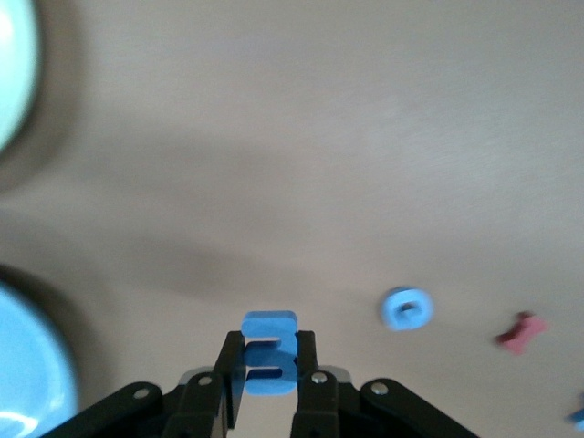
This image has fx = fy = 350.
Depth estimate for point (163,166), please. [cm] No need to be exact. 24 cm
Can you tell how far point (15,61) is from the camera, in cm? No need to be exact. 22 cm
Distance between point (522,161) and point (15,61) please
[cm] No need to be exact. 34 cm
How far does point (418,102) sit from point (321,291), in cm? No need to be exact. 15 cm
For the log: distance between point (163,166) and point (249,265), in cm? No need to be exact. 9 cm
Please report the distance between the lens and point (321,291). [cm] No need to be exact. 26 cm
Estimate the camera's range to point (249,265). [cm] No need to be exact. 25 cm
